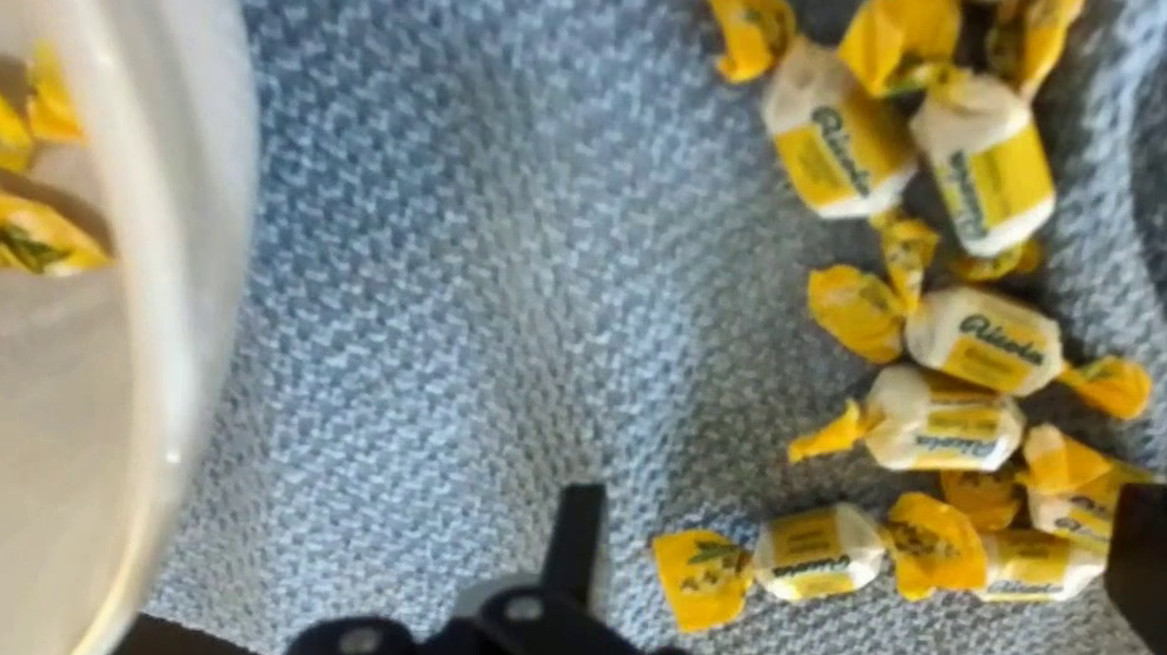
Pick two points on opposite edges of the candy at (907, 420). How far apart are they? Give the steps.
Actual size ≈ 1.8 cm
Edge pixels: (904, 470), (911, 366)
Apparent size = sqrt((911 - 904)^2 + (470 - 366)^2) = 104 px
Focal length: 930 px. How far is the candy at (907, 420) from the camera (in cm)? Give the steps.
Distance = focal length * actual size / apparent size = 930 * 1.8 / 104 = 16.1 cm
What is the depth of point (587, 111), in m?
0.140
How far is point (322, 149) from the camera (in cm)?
14.4
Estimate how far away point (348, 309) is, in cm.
15.8
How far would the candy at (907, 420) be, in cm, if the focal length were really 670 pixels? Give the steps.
Distance = focal length * actual size / apparent size = 670 * 1.8 / 104 = 11.6 cm
